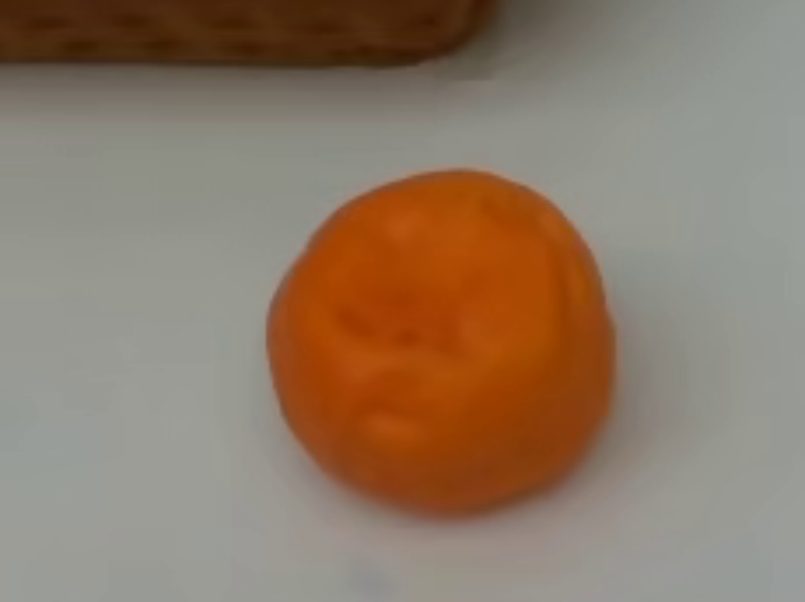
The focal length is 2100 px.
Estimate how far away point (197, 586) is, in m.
0.445
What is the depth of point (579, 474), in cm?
45.7
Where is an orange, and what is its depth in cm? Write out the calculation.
Pixel: (442, 337)
Opposite edges: (282, 398), (604, 291)
Size in the image = sqrt((604 - 282)^2 + (398 - 291)^2) = 339 px
True size: about 7.0 cm
Distance = focal length * true size / size in the image = 2100 * 7.0 / 339 = 43.4 cm
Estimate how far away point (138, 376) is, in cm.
48.6
